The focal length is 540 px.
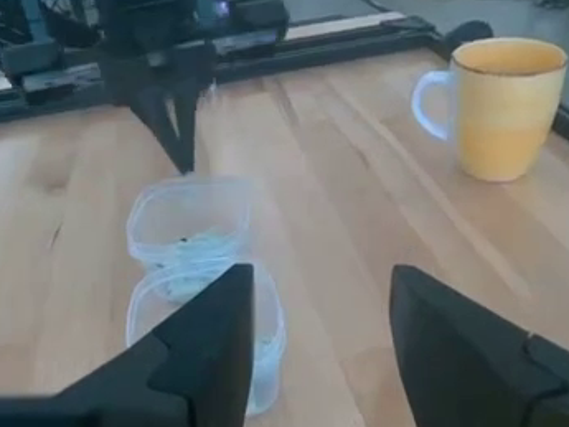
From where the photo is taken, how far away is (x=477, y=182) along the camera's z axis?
1.578 ft

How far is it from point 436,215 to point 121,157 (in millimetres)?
346

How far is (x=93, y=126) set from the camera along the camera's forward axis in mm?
663

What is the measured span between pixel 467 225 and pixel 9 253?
390 mm

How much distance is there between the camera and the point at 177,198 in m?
0.40

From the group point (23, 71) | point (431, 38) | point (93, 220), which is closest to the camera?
point (23, 71)

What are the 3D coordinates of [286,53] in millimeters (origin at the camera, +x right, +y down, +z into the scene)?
(2, -233, 770)

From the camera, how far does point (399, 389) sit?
0.31 meters

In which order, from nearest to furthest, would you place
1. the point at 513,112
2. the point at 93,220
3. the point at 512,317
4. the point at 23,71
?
the point at 23,71, the point at 512,317, the point at 513,112, the point at 93,220

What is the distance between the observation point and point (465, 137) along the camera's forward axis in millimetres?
460

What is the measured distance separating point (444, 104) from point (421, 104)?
0.02 meters

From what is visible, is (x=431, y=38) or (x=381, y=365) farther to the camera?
(x=431, y=38)

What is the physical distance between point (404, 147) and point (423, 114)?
2.60 inches

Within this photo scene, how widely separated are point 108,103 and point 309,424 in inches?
22.26

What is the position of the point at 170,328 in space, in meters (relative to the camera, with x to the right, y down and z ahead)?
(-0.016, 0.016, 0.075)

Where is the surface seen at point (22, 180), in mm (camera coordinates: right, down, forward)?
(-282, -36, 561)

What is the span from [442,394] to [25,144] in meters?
0.67

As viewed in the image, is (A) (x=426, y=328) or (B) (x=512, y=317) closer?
(A) (x=426, y=328)

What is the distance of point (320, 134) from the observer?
58.8 cm

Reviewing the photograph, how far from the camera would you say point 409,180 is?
0.49 m

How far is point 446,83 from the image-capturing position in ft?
1.50

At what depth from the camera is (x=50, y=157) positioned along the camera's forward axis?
1.982 feet
